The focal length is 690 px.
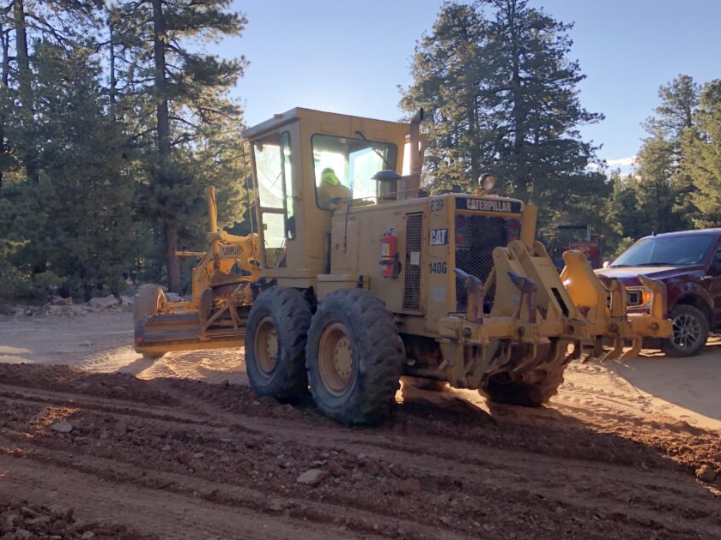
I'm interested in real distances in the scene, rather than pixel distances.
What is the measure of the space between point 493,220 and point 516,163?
19189 mm

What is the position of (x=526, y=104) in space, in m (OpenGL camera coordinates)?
(6.16, 6.16, -25.69)

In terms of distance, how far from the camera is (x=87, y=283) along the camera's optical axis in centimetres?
2031

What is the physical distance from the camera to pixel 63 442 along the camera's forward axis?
549 centimetres

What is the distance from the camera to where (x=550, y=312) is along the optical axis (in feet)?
19.3

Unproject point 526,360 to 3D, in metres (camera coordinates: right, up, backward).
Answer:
(1.44, -0.79, -5.95)

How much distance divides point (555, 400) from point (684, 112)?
45.8 m

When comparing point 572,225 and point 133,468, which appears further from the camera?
point 572,225

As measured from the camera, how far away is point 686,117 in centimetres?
4715

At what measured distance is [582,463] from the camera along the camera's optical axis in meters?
5.40

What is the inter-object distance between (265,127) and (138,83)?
1750 cm

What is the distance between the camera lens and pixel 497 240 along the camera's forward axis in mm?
6854

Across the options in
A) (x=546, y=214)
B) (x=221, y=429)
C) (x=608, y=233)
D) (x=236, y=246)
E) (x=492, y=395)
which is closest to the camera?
(x=221, y=429)

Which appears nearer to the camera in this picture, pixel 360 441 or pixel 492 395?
pixel 360 441

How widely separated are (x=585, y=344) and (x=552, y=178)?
20245 mm

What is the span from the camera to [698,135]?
127 feet

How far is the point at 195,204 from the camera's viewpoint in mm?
23173

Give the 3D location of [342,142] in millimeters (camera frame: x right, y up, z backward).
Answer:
(-214, 1467, -7947)

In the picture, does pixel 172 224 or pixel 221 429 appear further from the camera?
pixel 172 224

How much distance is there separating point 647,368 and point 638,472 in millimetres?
4587

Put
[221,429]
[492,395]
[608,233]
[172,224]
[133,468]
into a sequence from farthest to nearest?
[608,233], [172,224], [492,395], [221,429], [133,468]

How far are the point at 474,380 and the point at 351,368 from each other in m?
1.21

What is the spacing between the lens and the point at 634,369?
9352 mm
